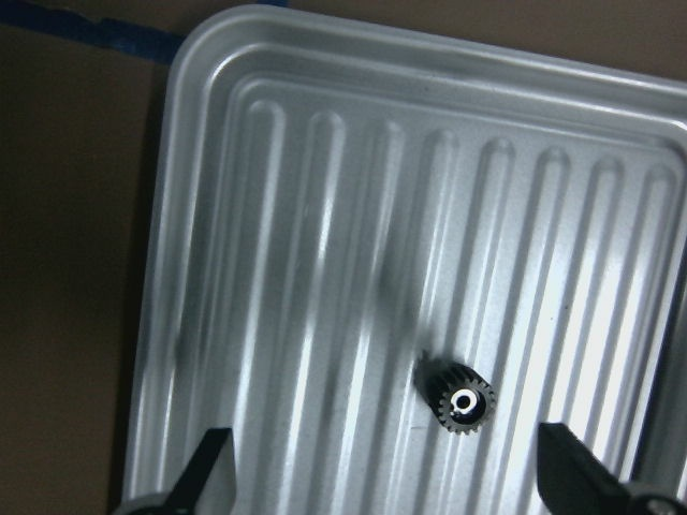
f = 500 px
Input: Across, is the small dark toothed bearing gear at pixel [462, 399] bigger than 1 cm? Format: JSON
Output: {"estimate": true}
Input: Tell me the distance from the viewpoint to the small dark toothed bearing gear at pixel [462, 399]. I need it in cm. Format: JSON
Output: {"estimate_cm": 17}
